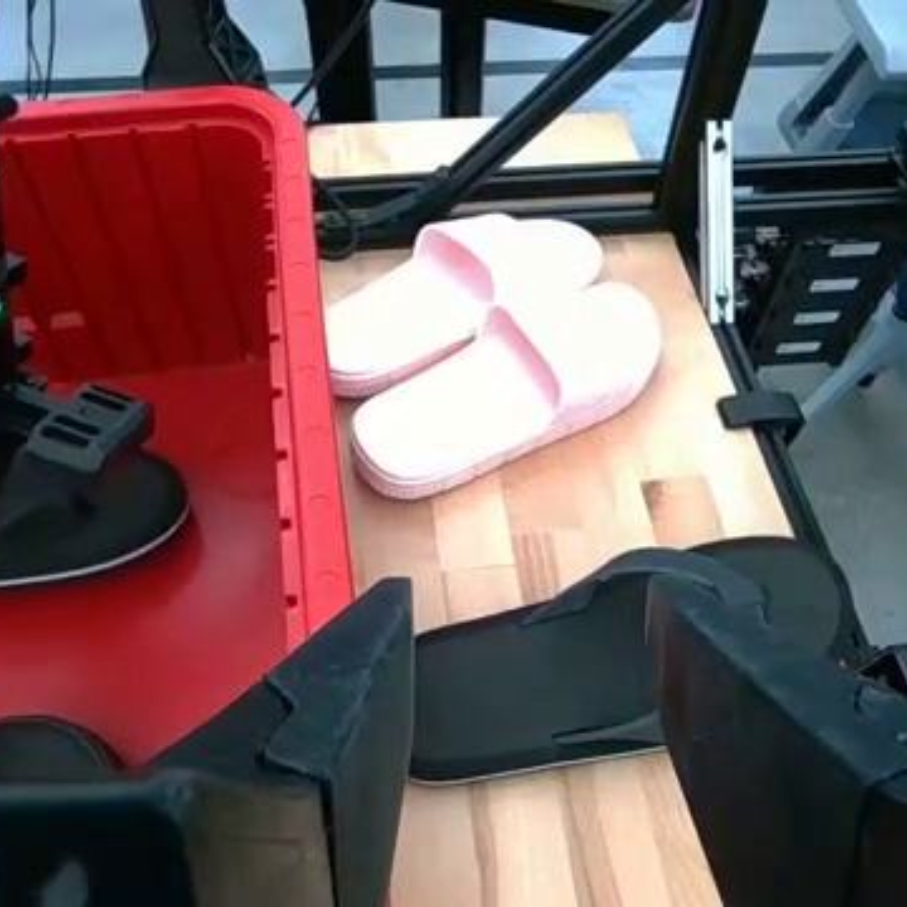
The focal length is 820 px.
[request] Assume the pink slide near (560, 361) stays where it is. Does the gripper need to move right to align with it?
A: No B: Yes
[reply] B
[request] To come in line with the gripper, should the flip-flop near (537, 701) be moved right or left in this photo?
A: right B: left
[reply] B
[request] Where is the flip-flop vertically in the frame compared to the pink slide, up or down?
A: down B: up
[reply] A
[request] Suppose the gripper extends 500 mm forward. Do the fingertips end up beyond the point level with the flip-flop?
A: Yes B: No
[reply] A
